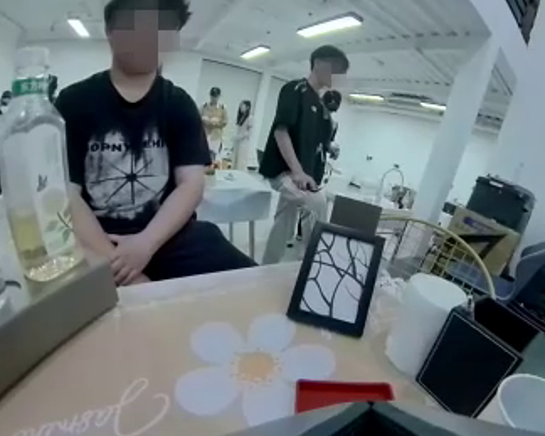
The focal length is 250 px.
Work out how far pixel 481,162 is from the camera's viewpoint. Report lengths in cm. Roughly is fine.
320 cm.
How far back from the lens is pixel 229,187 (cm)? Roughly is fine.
188 cm.
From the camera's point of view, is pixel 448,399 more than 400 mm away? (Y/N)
N.
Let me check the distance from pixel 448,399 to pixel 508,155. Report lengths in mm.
3058 mm.
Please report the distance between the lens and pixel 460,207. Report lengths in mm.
1853 mm.
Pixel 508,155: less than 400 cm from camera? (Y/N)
Y.
